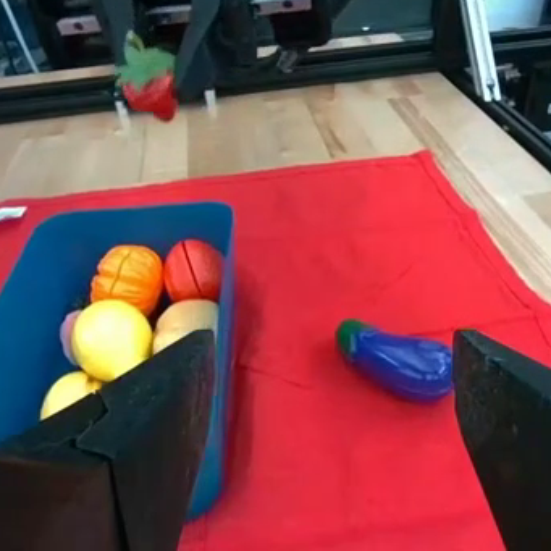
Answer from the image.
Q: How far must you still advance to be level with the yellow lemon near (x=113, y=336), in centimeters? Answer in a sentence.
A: Only counting the approach direction, the yellow lemon near (x=113, y=336) is forward of the fingertip plane by 15.6 centimeters.
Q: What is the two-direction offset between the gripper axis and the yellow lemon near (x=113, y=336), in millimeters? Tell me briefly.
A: You'd move 105 millimeters to the left and 77 millimeters down.
